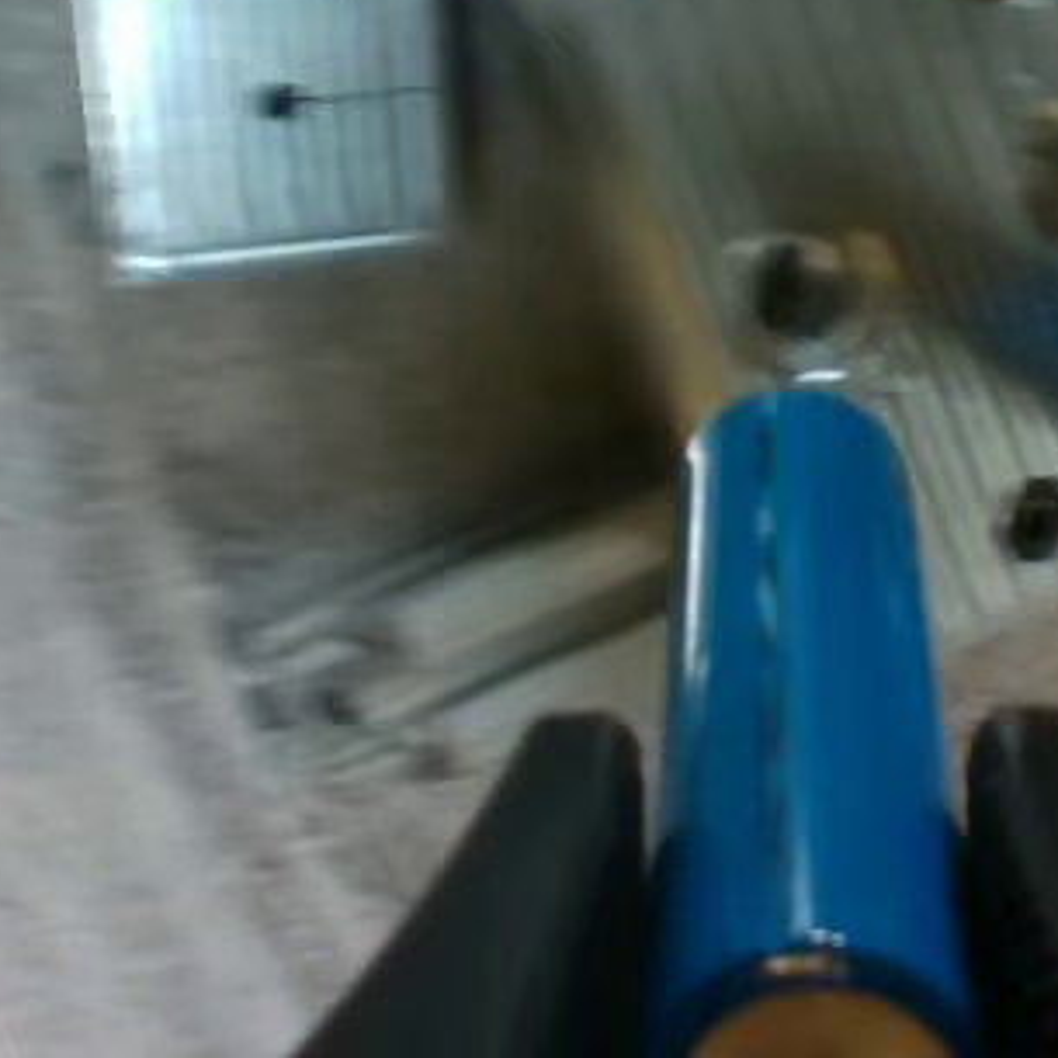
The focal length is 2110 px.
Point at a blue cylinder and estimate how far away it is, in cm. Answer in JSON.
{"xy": [809, 841], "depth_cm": 9.8}
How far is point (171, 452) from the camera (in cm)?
28.2
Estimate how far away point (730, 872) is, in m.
0.098
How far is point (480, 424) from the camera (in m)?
0.292
